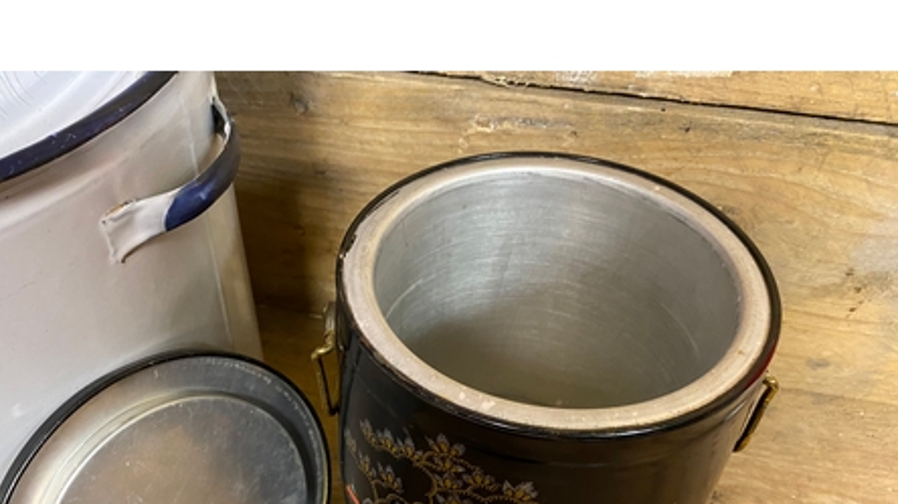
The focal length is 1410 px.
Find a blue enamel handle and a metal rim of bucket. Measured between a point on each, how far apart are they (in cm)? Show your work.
Blue enamel handle: at (174, 201), depth ≈ 57.6 cm
Metal rim of bucket: at (567, 420), depth ≈ 53.9 cm
Offset in the image plane ≈ 18.0 cm
Depth offset = 57.6 − 53.9 = 3.7 cm
Straight-line distance = √(offset in the image plane² + depth offset²) = √(18.0² + 3.7²) = 18.4 cm
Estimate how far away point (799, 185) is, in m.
0.721
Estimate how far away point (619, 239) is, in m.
0.645
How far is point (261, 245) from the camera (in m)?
0.836
